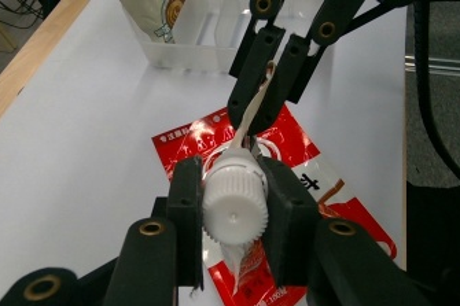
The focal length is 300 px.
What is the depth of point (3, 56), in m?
1.48
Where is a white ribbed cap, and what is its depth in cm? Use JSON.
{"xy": [235, 194], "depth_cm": 8.3}
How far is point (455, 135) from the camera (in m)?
0.94
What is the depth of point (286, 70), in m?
0.11
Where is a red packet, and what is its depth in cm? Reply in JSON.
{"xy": [258, 302], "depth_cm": 23.5}
